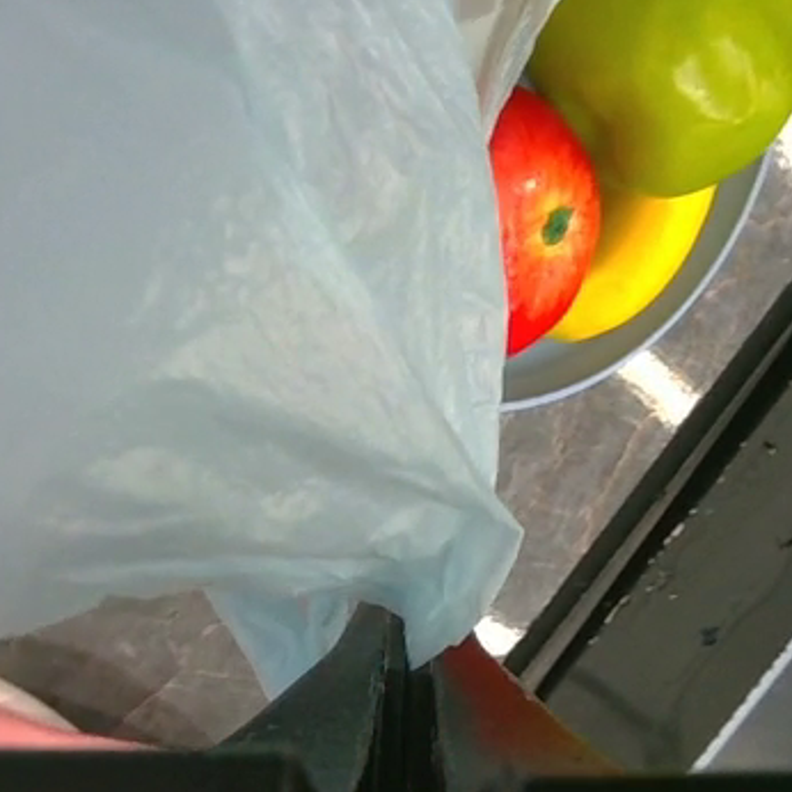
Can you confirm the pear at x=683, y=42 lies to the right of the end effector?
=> Yes
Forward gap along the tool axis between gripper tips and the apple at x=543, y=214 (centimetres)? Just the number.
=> 10.6
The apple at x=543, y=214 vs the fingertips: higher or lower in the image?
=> Higher
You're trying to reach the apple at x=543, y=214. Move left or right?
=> right
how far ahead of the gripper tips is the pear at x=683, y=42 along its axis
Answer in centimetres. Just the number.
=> 12.6
